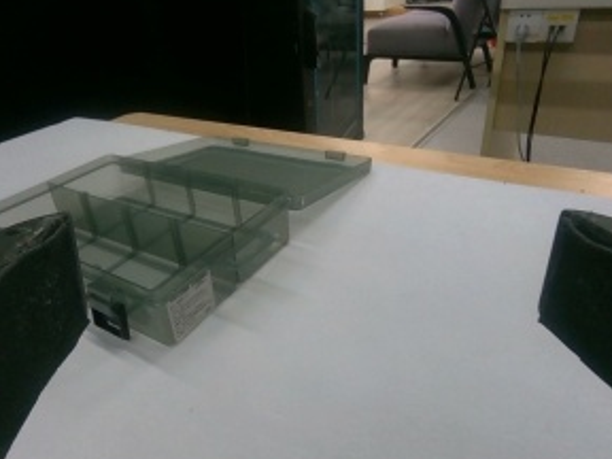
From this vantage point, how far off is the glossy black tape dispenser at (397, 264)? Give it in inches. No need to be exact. I can't see the glossy black tape dispenser here.
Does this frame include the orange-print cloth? No
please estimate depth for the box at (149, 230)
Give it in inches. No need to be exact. Close to 12 inches.
